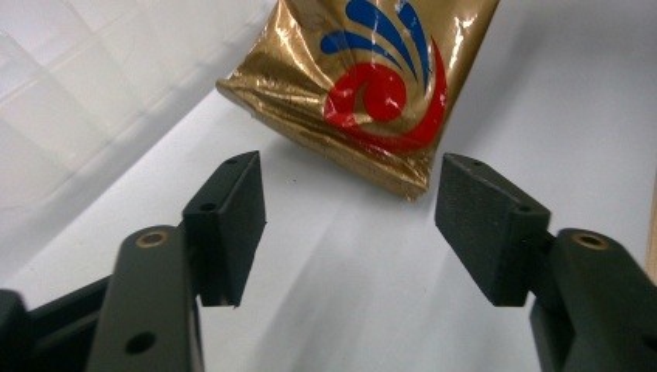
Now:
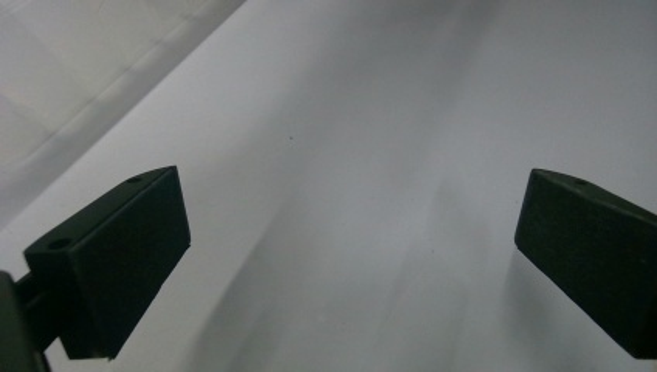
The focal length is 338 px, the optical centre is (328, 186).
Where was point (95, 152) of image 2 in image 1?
[112, 192]
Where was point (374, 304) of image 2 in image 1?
[372, 342]
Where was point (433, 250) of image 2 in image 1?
[426, 290]
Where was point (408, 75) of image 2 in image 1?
hidden
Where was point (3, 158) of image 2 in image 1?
[28, 198]
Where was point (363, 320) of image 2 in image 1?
[362, 357]
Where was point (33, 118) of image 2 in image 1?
[57, 160]
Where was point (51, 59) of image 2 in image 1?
[78, 108]
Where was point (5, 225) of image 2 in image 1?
[27, 262]
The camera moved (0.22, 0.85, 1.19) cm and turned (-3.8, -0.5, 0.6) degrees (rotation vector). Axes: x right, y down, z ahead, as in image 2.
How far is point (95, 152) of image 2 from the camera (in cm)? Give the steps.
Same point in image 1: (112, 192)
Lens distortion: small
With the camera's turn undone = (112, 192) rotated by (3.8, 0.5, -0.6) degrees = (116, 172)
Shift in x = 116 - 95 = 21 px
Pixels from centre = 116 - 328 = -212 px
Depth = (focal length * move right - pixels from centre * move ahead) / shift = (338 * 0.22 - (-212) * 1.19) / 21 = (74.36 - (-252.28)) / 21 = 326.64 / 21 = 15.6 cm
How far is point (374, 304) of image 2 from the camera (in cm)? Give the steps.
Same point in image 1: (372, 342)
Lens distortion: small
With the camera's turn undone = (372, 342) rotated by (3.8, 0.5, -0.6) degrees = (375, 315)
Shift in y = 315 - 304 = 11 px
Pixels from centre = 315 - 186 = 129 px
Depth = (focal length * move down - pixels from centre * move ahead) / shift = (338 * 0.85 - 129 * 1.19) / 11 = (287.3 - 153.51) / 11 = 133.79 / 11 = 12.2 cm
